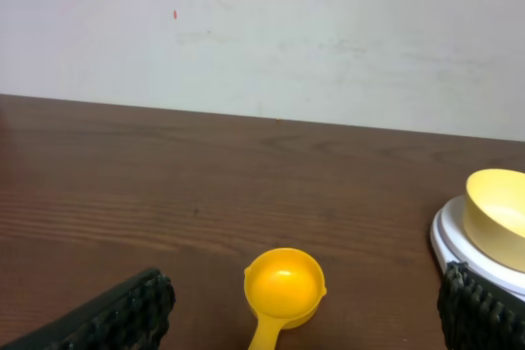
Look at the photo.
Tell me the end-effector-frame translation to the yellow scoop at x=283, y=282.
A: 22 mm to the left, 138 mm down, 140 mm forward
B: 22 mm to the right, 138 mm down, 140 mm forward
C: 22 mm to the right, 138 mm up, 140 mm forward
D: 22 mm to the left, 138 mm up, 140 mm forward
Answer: A: 22 mm to the left, 138 mm down, 140 mm forward
